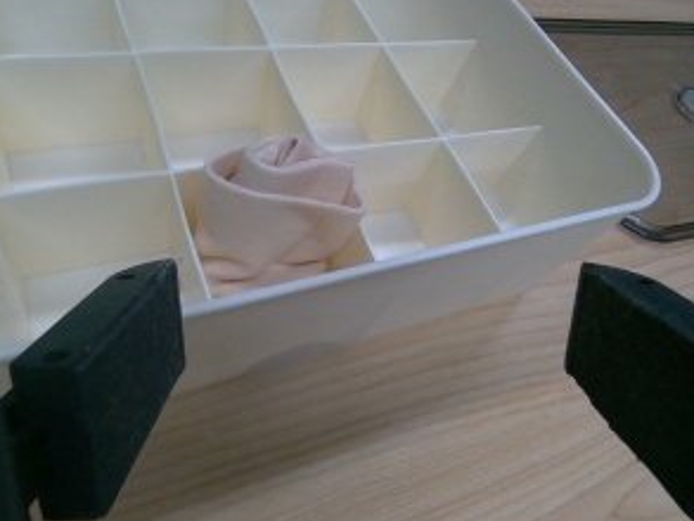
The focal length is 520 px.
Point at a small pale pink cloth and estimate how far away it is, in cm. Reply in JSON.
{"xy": [283, 207], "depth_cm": 16.0}
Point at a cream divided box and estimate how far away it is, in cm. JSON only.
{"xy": [39, 98], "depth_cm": 20.1}
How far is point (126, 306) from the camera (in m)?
0.07
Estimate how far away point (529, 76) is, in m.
0.24
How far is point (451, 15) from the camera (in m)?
0.28
